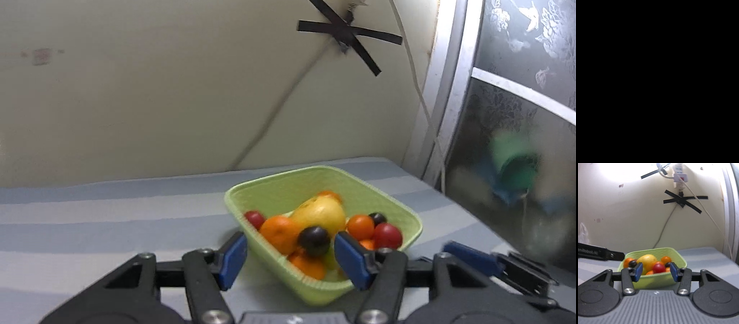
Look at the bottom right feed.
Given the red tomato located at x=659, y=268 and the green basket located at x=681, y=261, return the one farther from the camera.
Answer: the green basket
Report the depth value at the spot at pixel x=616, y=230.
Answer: about 48.8 centimeters
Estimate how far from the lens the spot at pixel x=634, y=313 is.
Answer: about 3.7 centimeters
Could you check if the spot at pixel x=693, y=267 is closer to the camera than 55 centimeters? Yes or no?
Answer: yes
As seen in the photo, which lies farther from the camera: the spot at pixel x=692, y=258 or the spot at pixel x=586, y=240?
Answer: the spot at pixel x=586, y=240
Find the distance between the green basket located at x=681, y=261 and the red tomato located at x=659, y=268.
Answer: about 7.6 centimeters
